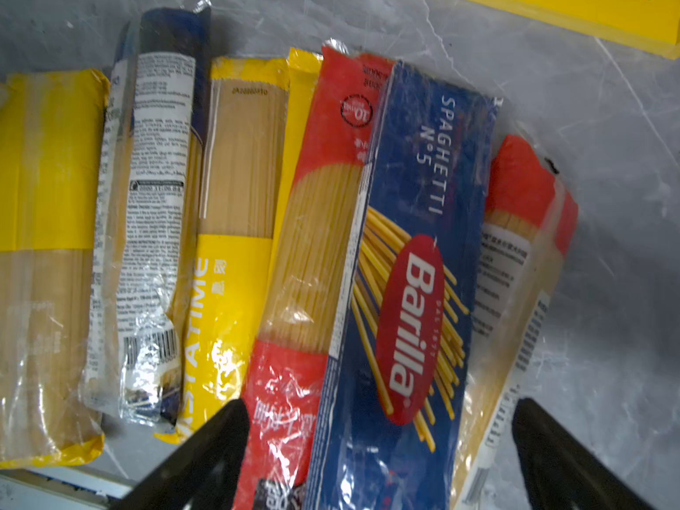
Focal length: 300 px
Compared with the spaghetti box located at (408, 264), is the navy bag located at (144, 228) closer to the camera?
no

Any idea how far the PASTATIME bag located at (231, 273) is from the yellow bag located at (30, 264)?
The segment joining the PASTATIME bag located at (231, 273) and the yellow bag located at (30, 264) has a length of 5.4 inches.

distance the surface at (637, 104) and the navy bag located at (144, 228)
The distance separating the surface at (637, 104) and the navy bag located at (144, 228) is roughly 15.4 inches.

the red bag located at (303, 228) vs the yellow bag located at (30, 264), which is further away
Out of the red bag located at (303, 228) and the yellow bag located at (30, 264), the one further from the camera is the yellow bag.

